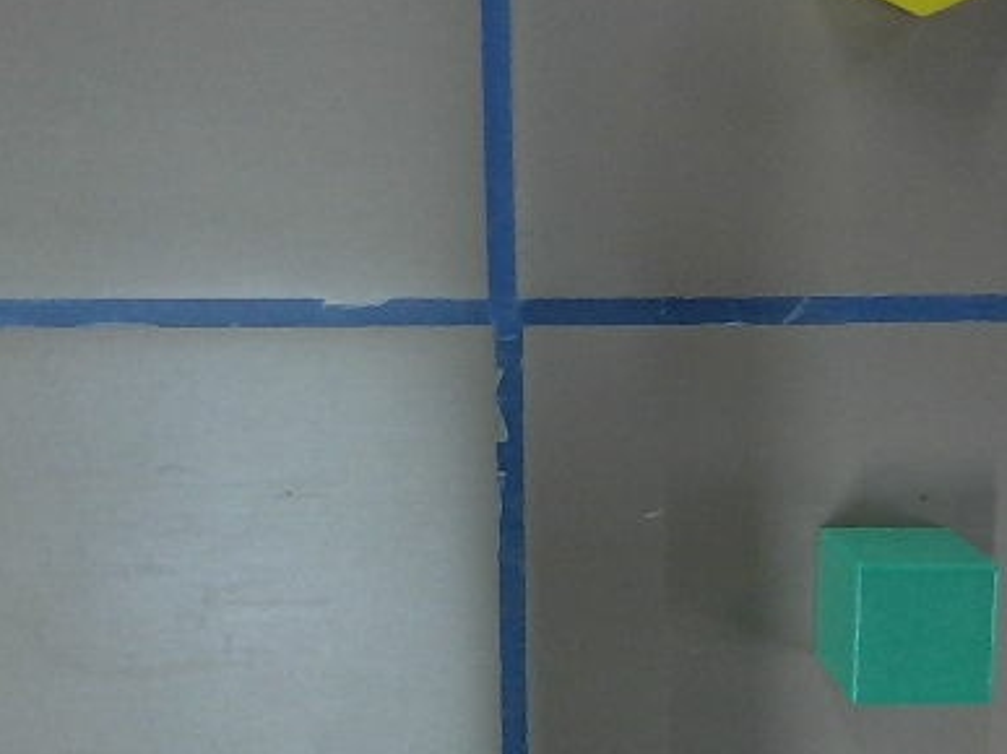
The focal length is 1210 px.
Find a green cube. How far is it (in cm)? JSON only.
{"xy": [906, 596], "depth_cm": 39.7}
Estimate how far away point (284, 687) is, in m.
0.439
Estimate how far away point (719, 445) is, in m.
0.435
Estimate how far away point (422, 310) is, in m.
0.421
